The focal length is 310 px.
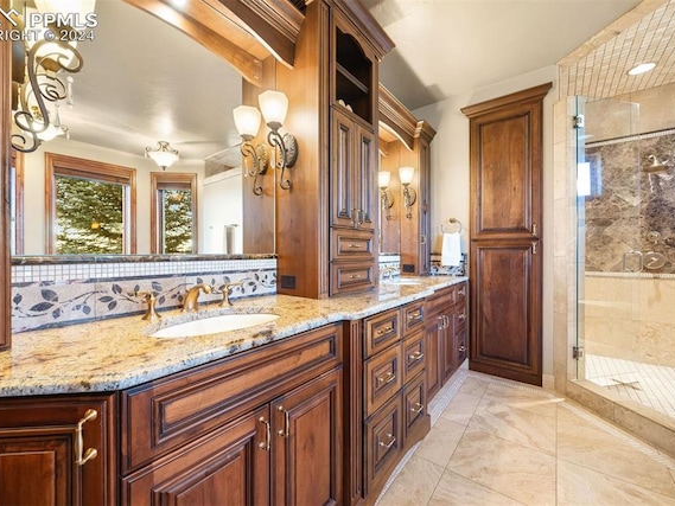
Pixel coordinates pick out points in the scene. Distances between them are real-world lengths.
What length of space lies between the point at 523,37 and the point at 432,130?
3.25ft

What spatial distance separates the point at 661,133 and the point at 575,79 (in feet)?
2.85

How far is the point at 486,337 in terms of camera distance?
9.31 feet

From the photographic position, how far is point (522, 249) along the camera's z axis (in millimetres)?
2667

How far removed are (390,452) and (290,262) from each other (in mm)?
1057

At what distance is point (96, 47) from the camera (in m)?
1.08

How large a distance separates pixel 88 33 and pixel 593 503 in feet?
9.07

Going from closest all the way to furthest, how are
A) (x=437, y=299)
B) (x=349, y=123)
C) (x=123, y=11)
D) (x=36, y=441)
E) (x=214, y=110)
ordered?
(x=36, y=441) < (x=123, y=11) < (x=214, y=110) < (x=349, y=123) < (x=437, y=299)

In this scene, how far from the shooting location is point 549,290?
2596 millimetres

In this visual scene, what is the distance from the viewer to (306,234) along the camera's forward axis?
1586 mm

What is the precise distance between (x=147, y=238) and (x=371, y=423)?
3.96ft

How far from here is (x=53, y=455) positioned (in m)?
0.55

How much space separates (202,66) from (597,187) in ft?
10.2

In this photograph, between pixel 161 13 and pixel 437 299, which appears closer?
pixel 161 13

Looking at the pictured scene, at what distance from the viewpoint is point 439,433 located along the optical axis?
6.28 ft

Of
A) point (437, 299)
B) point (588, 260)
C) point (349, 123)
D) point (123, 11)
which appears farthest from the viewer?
point (588, 260)

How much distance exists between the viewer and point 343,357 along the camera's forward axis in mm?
1227

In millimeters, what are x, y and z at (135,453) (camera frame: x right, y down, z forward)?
(-408, 404, 612)

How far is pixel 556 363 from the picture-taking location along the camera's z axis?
2.53 m

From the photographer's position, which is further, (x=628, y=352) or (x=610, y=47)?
(x=628, y=352)

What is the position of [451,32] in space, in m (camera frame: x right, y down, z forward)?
(0.79, -1.54, 2.19)

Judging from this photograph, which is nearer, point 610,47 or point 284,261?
point 284,261

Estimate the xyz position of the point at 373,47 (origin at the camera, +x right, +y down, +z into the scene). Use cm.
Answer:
(22, -127, 193)
